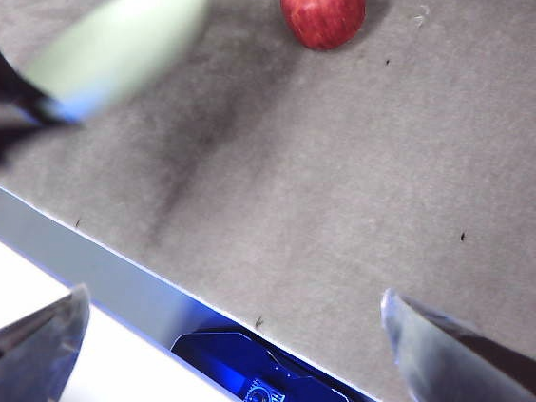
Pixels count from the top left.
do i go right to grab the apple seen at (x=323, y=19)? Yes or no?
Answer: Yes.
For pointing straight at the apple seen at (x=323, y=19), is the needed shift up or down in the camera frame?
Answer: up
How far does the hand have to reach forward to get level with the apple seen at (x=323, y=19), in cm?
Answer: 27.4
